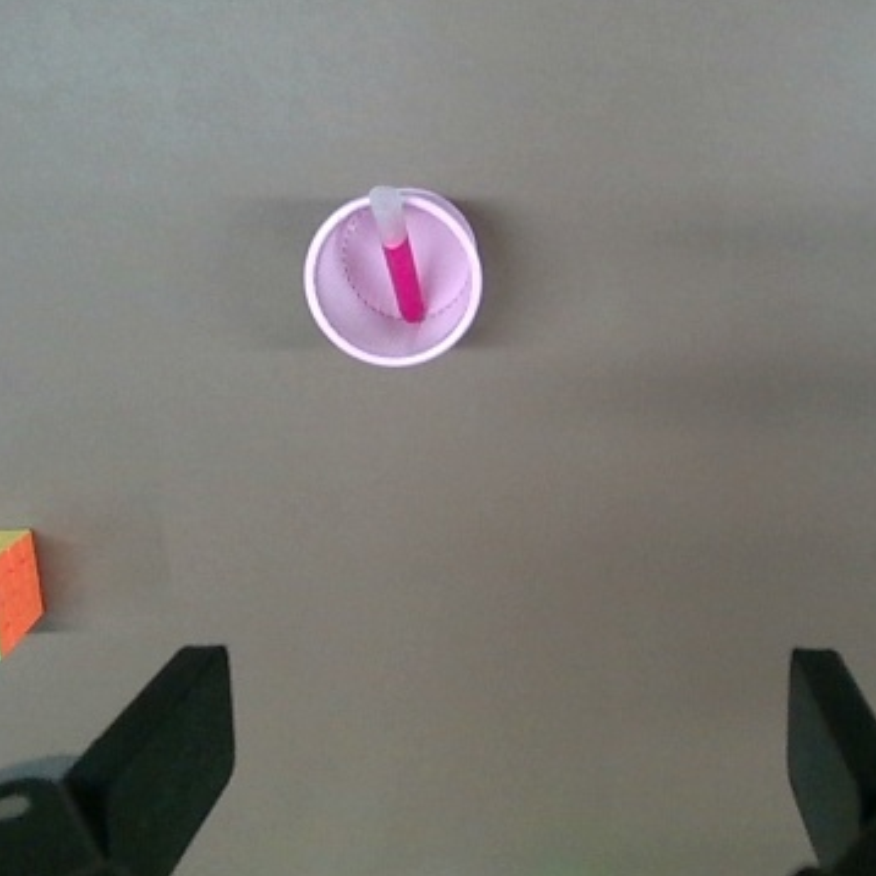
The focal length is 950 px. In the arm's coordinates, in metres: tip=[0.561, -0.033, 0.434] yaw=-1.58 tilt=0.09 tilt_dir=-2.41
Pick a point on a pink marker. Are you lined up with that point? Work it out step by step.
Pink marker: at (385, 201)
Spot straight below the gripper: (510, 340)
Error right in the image ≈ -0.059 m
Error up in the image ≈ 0.087 m
Image right, in the arm's axes = (cos(yaw), sin(yaw)) = (cos(-1.58), sin(-1.58)) = (-0.009, -1.000)
Image up, in the arm's axes = (-sin(yaw), cos(yaw)) = (1.000, -0.009)
Move = error right × image right + error up × image up = -0.059 × (-0.009, -1.000) + 0.087 × (1.000, -0.009) = (0.088, 0.058) m
Goal = tip + move = (0.561, -0.033) + (0.088, 0.058) = (0.649, 0.025) m
Distance to move = √(0.088² + 0.058²) = 0.105 m
Lined up (within 0.02 m)? 0.105 ≥ 0.02, so no
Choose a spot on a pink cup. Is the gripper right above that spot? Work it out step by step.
Pink cup: at (348, 287)
Spot straight below the gripper: (510, 340)
Error right in the image ≈ -0.095 m
Error up in the image ≈ 0.038 m
Image right, in the arm's axes = (cos(yaw), sin(yaw)) = (cos(-1.58), sin(-1.58)) = (-0.009, -1.000)
Image up, in the arm's axes = (-sin(yaw), cos(yaw)) = (1.000, -0.009)
Move = error right × image right + error up × image up = -0.095 × (-0.009, -1.000) + 0.038 × (1.000, -0.009) = (0.039, 0.095) m
Goal = tip + move = (0.561, -0.033) + (0.039, 0.095) = (0.600, 0.062) m
Distance to move = √(0.039² + 0.095²) = 0.103 m
Lined up (within 0.02 m)? 0.103 ≥ 0.02, so no
